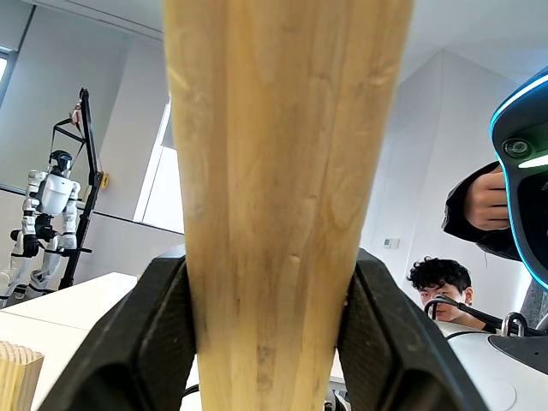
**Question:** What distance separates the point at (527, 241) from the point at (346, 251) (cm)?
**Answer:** 16.6 centimetres

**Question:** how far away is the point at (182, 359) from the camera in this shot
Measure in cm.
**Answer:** 6.7 centimetres

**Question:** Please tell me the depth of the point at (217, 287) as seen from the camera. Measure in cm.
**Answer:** 6.7 centimetres

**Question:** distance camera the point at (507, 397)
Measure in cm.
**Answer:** 14.2 centimetres

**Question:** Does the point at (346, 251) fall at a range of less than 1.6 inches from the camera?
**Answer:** no

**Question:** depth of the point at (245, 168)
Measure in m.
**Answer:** 0.056 metres

